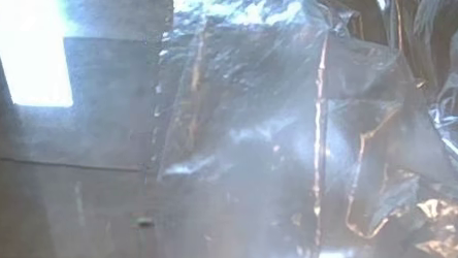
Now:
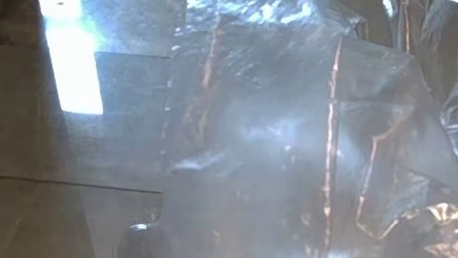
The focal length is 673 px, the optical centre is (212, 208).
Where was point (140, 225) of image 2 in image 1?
[65, 199]
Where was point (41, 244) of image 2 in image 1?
out of view
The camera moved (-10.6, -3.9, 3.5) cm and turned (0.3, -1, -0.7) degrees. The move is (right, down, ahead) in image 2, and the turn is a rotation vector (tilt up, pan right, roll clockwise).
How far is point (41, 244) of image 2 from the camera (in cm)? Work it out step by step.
In image 1: out of view, so can't triangulate
Depth by eye ≈ 100.3 cm
